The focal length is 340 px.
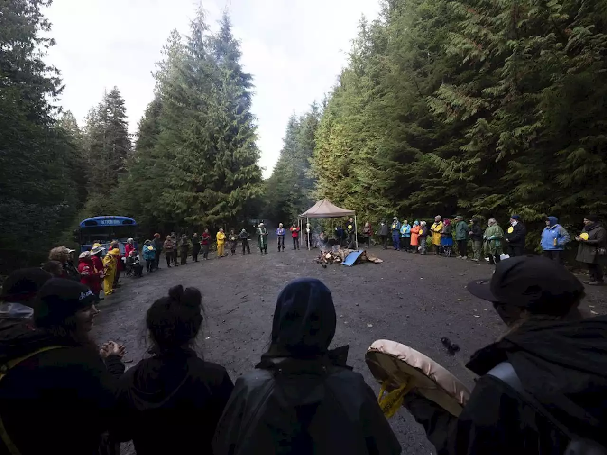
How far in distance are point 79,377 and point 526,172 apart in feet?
49.0

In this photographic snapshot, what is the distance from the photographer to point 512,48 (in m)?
13.1

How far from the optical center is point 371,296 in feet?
30.0

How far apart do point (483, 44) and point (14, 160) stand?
2216 centimetres

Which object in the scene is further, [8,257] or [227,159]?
[227,159]

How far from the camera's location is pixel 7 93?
15.3 m

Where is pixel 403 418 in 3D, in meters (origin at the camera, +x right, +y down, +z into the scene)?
(1.12, 2.14, 3.75)

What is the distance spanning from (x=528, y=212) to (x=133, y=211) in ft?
98.4

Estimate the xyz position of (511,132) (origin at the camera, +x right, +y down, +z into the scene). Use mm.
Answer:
(8489, -3862, 13688)

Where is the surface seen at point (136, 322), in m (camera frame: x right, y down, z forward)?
(-3.82, 2.17, 7.69)

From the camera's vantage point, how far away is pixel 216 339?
644cm

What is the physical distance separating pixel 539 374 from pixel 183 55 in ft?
125

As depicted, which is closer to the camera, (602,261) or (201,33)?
(602,261)

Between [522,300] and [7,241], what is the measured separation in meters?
19.7

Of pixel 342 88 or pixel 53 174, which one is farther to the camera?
pixel 342 88

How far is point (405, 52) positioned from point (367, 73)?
31.8ft

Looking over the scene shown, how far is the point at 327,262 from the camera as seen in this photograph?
49.5 feet

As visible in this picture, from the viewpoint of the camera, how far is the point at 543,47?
39.2 ft

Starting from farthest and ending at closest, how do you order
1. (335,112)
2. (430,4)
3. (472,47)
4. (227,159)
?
(335,112), (227,159), (430,4), (472,47)

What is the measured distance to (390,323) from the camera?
6.93 metres

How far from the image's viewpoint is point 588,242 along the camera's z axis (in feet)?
28.6

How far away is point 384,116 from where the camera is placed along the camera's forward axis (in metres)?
21.6

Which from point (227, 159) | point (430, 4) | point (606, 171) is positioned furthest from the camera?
point (227, 159)
